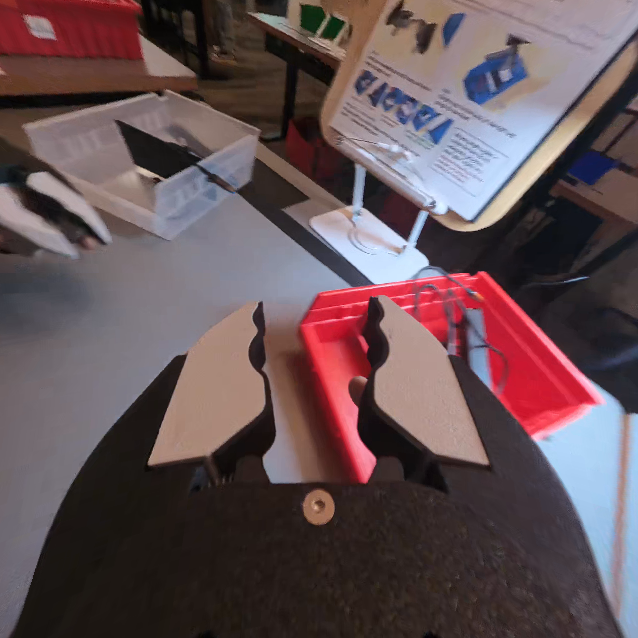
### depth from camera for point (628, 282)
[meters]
2.273 meters

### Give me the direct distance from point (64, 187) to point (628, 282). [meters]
3.523 meters

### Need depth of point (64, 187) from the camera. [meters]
0.285 meters

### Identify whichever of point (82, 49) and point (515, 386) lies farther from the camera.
point (82, 49)

